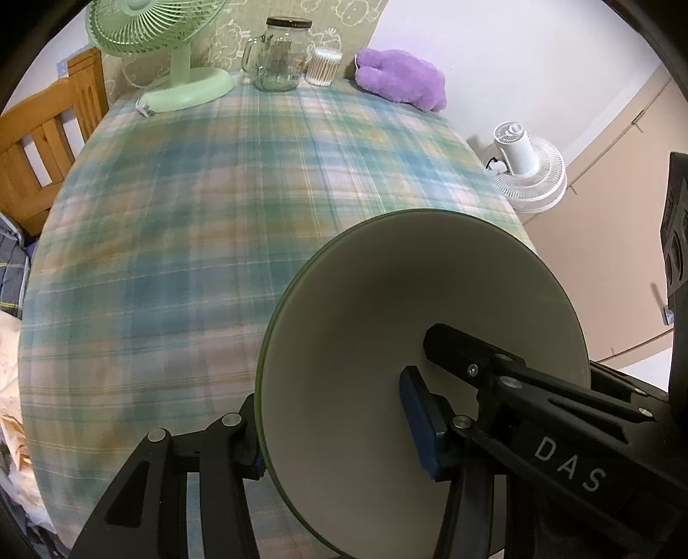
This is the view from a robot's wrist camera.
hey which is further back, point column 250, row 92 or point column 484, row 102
Point column 484, row 102
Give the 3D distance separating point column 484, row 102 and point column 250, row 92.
0.640 m
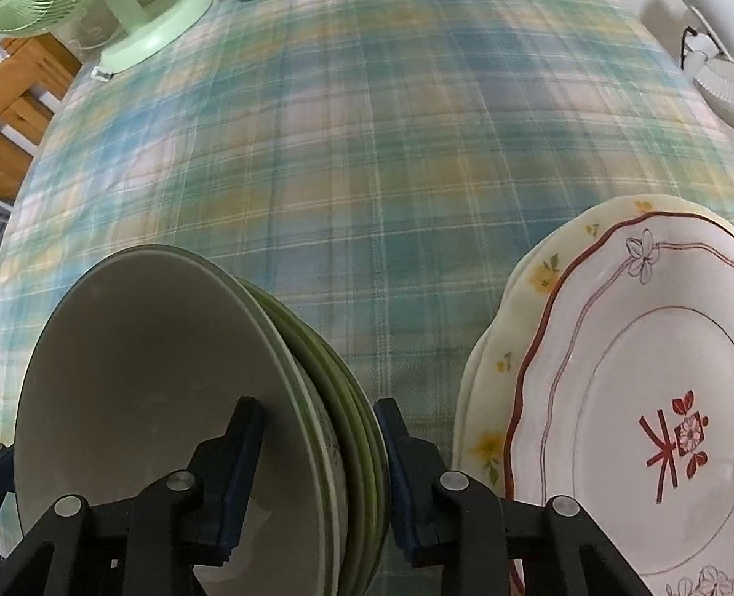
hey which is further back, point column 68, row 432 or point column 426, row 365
Point column 426, row 365
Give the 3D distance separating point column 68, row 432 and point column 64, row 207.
0.260 m
